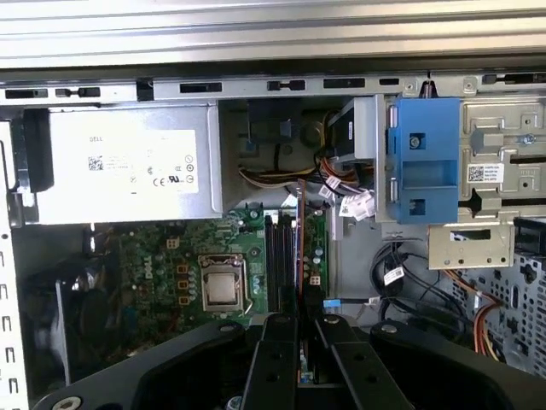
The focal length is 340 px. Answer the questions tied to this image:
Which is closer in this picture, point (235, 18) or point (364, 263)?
point (235, 18)

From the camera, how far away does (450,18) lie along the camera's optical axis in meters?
0.206

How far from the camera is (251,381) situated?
3.13 inches

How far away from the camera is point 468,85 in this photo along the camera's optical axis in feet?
0.716

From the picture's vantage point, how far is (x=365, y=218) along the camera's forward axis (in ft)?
0.854

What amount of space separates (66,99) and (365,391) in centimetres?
23.7

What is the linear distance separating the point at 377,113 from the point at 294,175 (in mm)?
163

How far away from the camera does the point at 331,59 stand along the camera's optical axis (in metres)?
0.211

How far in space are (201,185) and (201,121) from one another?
4.3 cm

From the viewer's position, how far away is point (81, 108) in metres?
0.226

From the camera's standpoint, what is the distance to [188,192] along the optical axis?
0.763ft

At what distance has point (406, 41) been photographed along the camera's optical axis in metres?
0.209

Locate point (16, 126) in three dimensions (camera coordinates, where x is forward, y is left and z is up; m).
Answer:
(0.215, 0.166, 0.053)

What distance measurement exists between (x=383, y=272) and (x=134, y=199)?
29.6 centimetres

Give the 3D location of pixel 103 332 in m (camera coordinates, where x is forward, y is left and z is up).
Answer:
(0.302, 0.154, -0.112)

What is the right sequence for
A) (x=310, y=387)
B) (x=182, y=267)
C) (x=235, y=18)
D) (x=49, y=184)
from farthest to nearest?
(x=182, y=267), (x=49, y=184), (x=235, y=18), (x=310, y=387)

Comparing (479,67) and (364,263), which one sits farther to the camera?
(364,263)

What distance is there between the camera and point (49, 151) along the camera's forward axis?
0.229 m

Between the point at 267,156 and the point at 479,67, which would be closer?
the point at 479,67

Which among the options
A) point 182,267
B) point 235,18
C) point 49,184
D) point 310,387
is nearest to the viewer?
point 310,387

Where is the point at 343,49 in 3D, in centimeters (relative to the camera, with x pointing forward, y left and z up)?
(20.9, -4.4, 9.9)

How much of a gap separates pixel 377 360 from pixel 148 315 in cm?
35.7

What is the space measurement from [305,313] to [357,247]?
0.904ft
